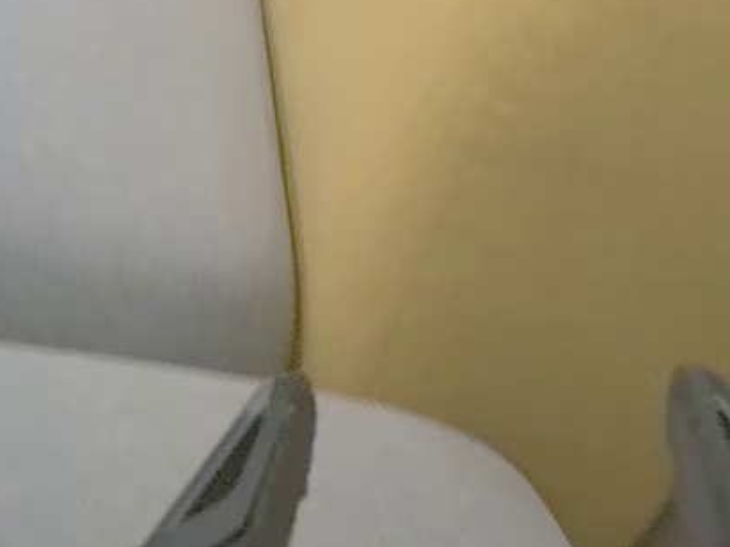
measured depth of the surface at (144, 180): 58.7 centimeters.
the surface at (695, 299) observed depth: 51.9 centimeters.
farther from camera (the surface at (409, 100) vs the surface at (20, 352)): The surface at (409, 100).
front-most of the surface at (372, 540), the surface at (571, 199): The surface at (372, 540).
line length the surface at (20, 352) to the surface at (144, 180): 19.3 centimeters.
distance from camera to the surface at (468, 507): 41.9 centimeters.
